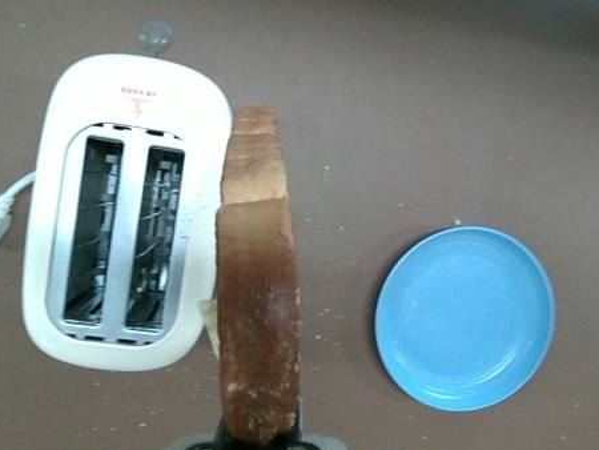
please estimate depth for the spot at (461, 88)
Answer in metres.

Depth: 0.551 m.

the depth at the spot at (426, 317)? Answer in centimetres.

That's 55.6 cm.

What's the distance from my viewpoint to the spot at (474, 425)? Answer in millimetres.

Estimated at 584 mm.

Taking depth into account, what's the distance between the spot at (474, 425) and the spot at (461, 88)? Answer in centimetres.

They're about 37.5 cm apart.

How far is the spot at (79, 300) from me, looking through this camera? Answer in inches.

About 14.2 in.

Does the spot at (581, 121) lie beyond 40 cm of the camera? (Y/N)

Y

